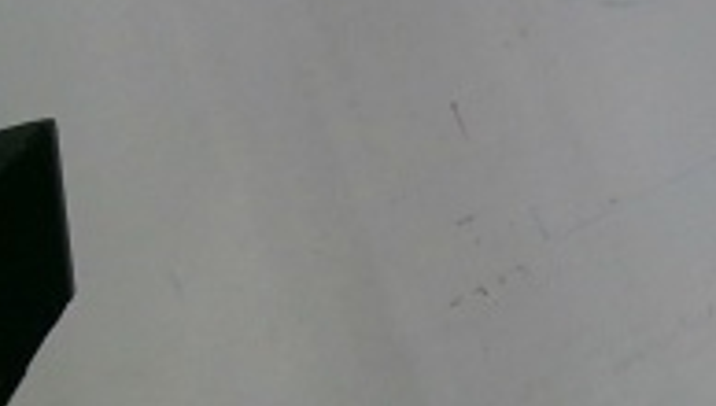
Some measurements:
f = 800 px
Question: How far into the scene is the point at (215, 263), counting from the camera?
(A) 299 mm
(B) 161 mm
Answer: A

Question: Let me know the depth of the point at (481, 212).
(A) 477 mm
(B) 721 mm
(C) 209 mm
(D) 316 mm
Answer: D

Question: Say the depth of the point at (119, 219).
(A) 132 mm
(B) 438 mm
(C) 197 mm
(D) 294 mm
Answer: D

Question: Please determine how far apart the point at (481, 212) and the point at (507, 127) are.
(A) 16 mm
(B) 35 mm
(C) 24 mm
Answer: B

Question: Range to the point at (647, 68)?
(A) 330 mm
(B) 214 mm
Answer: A

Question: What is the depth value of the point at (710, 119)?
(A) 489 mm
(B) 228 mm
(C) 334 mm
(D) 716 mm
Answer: C

